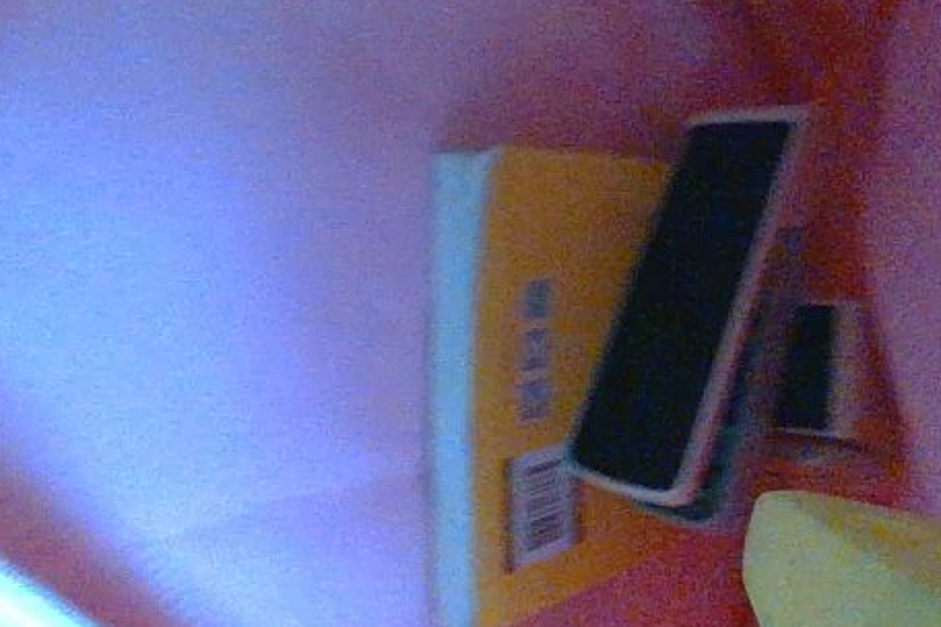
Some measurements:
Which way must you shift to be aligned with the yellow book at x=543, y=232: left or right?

Right.

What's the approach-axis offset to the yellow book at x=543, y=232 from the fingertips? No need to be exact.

About 6 inches.

